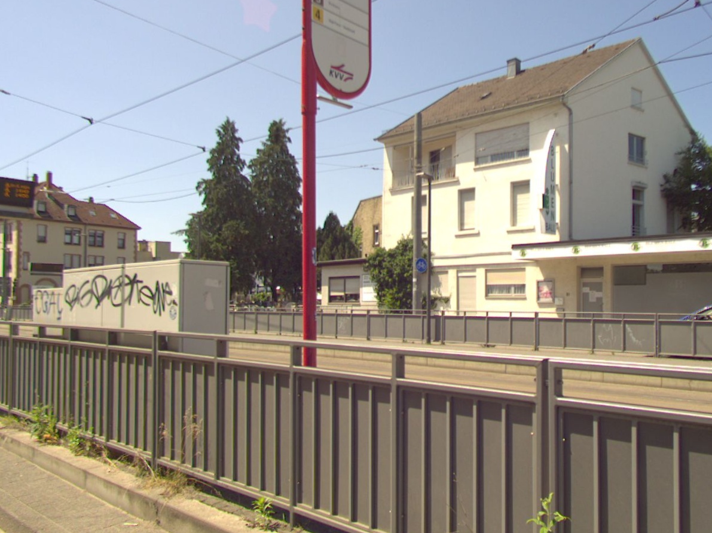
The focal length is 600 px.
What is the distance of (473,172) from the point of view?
28.8 meters

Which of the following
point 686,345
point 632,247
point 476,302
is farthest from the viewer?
point 476,302

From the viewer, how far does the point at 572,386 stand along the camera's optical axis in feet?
33.0

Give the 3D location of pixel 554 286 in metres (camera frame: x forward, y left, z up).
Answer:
(25.43, -8.68, -0.87)

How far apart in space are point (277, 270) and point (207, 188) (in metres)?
8.49

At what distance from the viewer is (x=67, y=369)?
16.8ft

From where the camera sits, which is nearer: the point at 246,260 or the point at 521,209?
the point at 521,209

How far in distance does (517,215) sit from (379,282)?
27.8 feet

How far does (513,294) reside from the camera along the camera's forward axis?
27.0 metres

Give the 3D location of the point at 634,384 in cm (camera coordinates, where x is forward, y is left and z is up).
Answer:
(982, -477, -197)

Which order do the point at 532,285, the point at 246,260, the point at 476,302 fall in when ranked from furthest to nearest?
1. the point at 246,260
2. the point at 476,302
3. the point at 532,285

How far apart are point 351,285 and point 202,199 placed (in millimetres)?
20257

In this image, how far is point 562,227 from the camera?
2535cm

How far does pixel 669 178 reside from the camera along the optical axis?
2909 centimetres

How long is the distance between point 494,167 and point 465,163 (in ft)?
5.58

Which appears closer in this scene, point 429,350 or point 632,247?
point 429,350

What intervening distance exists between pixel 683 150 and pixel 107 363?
33176 mm

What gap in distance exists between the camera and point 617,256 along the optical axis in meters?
23.3

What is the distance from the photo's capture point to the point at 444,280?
29.7m

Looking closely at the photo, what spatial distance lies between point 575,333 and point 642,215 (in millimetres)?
17960

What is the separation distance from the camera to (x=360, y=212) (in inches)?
2564

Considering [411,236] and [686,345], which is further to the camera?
[411,236]

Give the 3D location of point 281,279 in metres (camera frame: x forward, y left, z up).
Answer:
(50.24, 6.13, -1.06)
